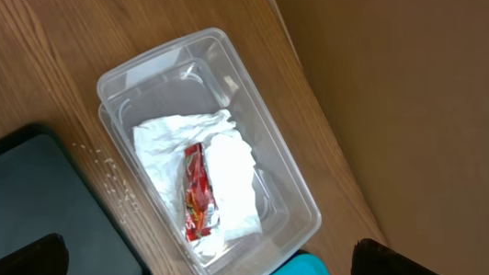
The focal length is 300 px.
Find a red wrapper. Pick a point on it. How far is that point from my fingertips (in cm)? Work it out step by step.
Where the fingertips would meet: pixel (208, 251), depth ~ 9.5 cm
Red wrapper: pixel (201, 204), depth ~ 41.9 cm
Forward = object depth - fingertip depth = 41.9 - 9.5 = 32.4 cm
Right of the fingertips ~ -1.3 cm
Down from the fingertips ~ 4.9 cm
Distance = sqrt(forward**2 + right**2 + down**2) = sqrt(32.4**2 + (-1.3)**2 + 4.9**2) = 32.8 cm
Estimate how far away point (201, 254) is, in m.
0.441
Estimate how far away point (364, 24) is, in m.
0.438
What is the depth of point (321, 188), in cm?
55.6
